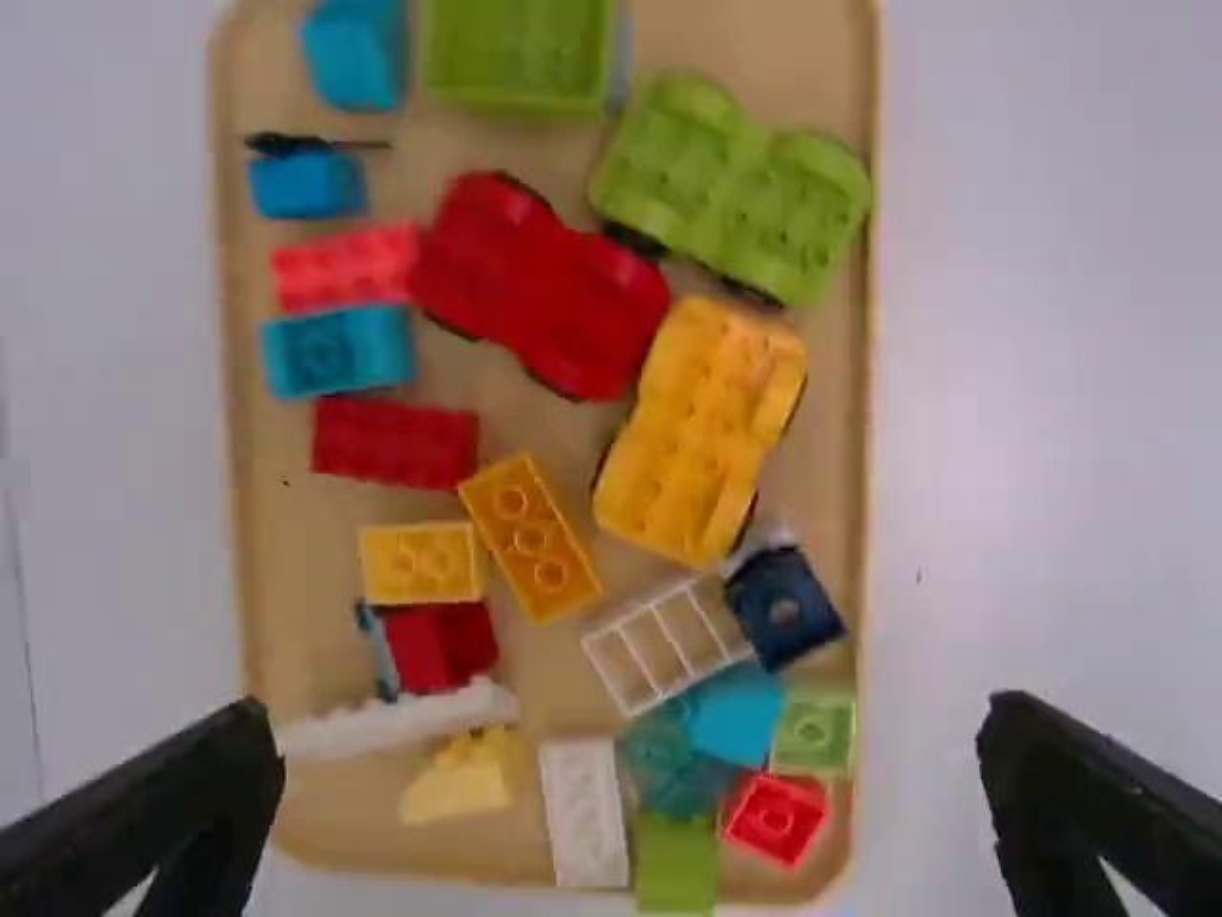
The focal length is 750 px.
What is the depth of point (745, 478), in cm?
28.2
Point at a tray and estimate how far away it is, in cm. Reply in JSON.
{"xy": [795, 58], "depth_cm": 28.5}
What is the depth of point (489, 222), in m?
0.282
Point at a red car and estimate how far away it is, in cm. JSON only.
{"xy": [531, 285], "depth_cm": 28.4}
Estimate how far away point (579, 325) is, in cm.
28.4
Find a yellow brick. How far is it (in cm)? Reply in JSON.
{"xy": [541, 554], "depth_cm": 30.0}
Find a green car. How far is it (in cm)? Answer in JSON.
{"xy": [766, 205], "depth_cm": 27.1}
